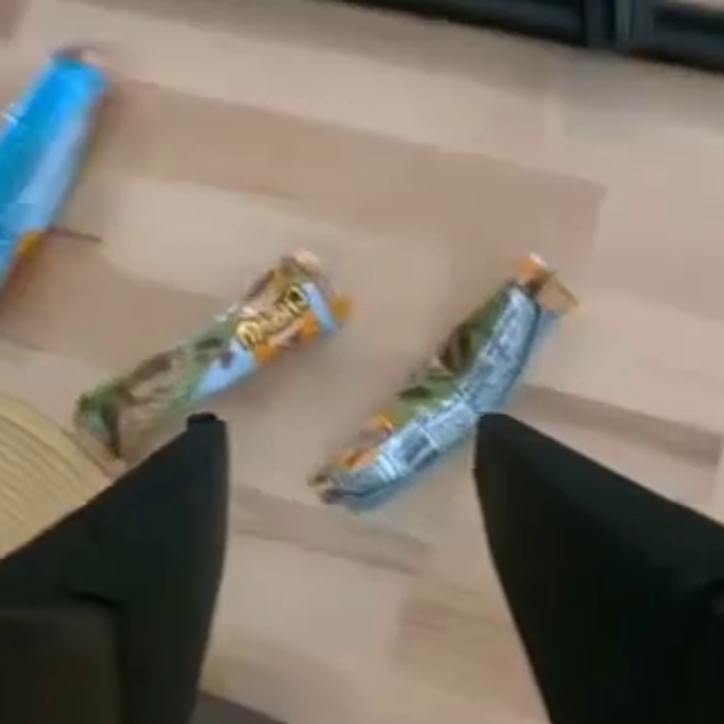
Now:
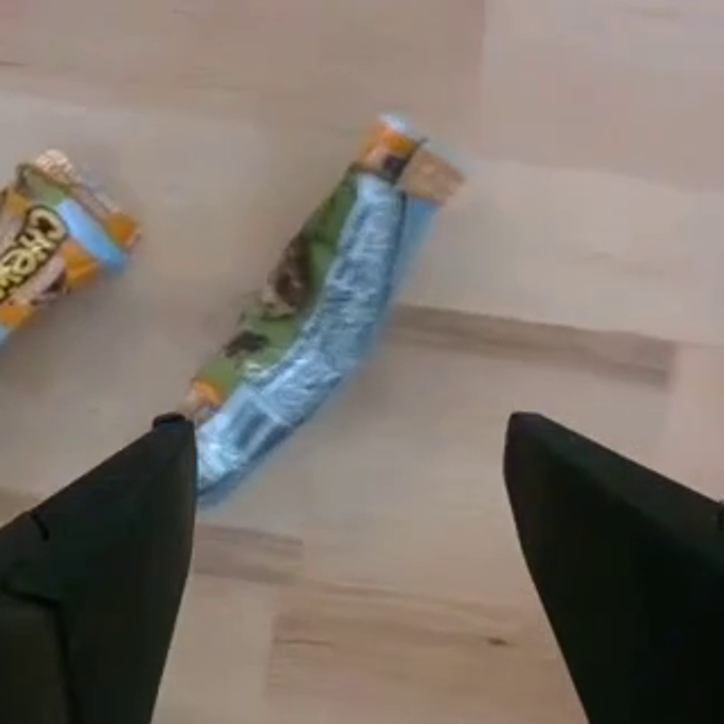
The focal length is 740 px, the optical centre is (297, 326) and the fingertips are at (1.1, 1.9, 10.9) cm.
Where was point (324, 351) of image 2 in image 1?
[472, 403]
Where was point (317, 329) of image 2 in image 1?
[469, 388]
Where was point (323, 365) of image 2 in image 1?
[471, 412]
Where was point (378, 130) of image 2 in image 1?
[527, 262]
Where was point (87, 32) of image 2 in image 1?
[334, 179]
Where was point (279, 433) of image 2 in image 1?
[434, 454]
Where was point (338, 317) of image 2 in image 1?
[484, 381]
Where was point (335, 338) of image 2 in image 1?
[481, 394]
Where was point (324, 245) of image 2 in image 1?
[480, 332]
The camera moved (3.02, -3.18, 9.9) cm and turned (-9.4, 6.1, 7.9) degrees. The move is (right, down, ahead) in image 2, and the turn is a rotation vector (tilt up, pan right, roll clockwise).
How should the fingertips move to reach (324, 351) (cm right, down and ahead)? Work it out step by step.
Same point in image 1: (472, 403)
Lens distortion: small
Without the rotation = (472, 403) rotated by (9.4, -6.1, -7.9) degrees = (391, 262)
Shift in y = 262 - 351 = -89 px
Pixels from centre = 262 - 326 = -64 px
Depth = (focal length * move down - pixels from centre * move ahead) / shift = (740 * (-3.18) - (-64) * 9.9) / (-89) = (-2353.2 - (-633.6)) / (-89) = -1719.6 / (-89) = 19.3 cm
Right of the camera = (x - centre x) * depth / focal length = (324 - 297) * 19.3 / 740 = 0.7 cm
Down from the camera = (y - centre y) * depth / focal length = (351 - 326) * 19.3 / 740 = 0.7 cm
From the fingertips = (right, down, depth) - fingertips = (0.7, 0.7, 19.3) - (1.1, 1.9, 10.9) = (-0.4, -1.2, 8.4) cm
Is that point where the fingertips would close? no
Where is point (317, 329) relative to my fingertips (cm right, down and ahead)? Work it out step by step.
Same point in image 1: (469, 388)
Lens distortion: small
Without the rotation = (469, 388) rotated by (9.4, -6.1, -7.9) degrees = (386, 248)
Shift in y = 248 - 329 = -81 px
Pixels from centre = 248 - 326 = -78 px
Depth = (focal length * move down - pixels from centre * move ahead) / shift = (740 * (-3.18) - (-78) * 9.9) / (-81) = (-2353.2 - (-772.2)) / (-81) = -1581 / (-81) = 19.5 cm
Right of the camera = (x - centre x) * depth / focal length = (317 - 297) * 19.5 / 740 = 0.5 cm
Down from the camera = (y - centre y) * depth / focal length = (329 - 326) * 19.5 / 740 = 0.1 cm
From the fingertips = (right, down, depth) - fingertips = (0.5, 0.1, 19.5) - (1.1, 1.9, 10.9) = (-0.6, -1.8, 8.6) cm
Is that point where the fingertips would close? no
